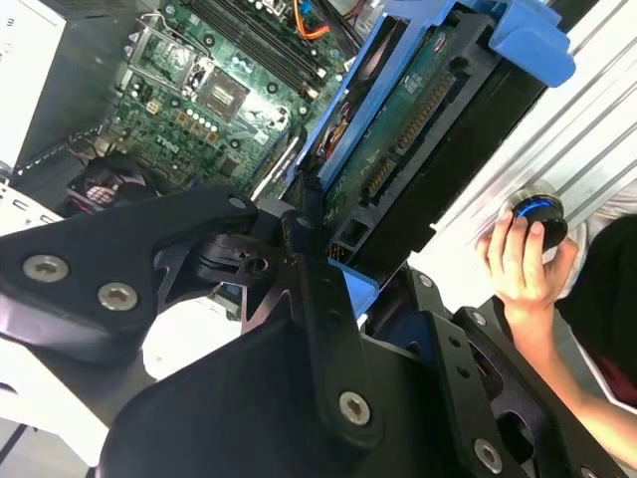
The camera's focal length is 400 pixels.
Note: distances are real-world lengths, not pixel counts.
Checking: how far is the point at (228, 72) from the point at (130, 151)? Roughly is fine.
0.15 m
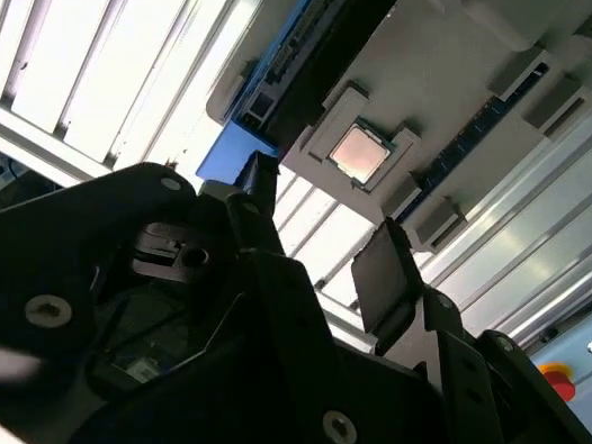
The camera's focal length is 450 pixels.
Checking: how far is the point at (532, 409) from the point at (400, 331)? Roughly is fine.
0.04 m
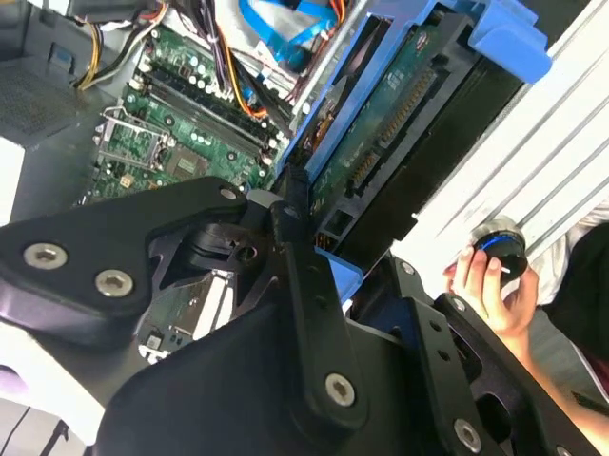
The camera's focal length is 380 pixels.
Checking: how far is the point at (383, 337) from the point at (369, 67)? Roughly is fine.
0.09 m
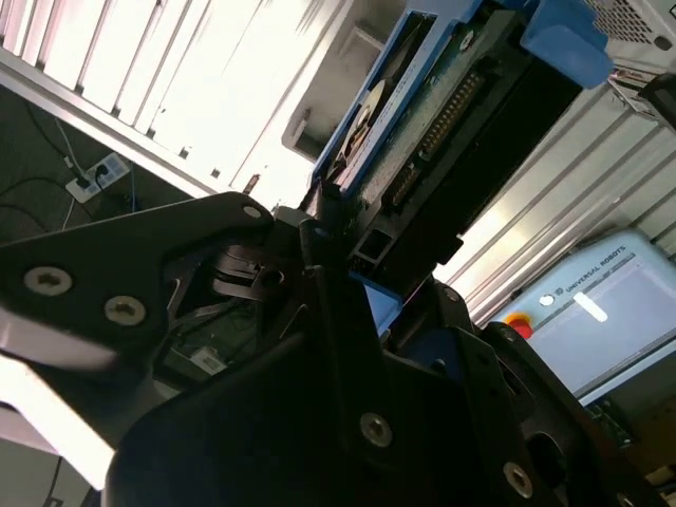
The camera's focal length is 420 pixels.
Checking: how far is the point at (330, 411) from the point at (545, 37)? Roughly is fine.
0.08 m
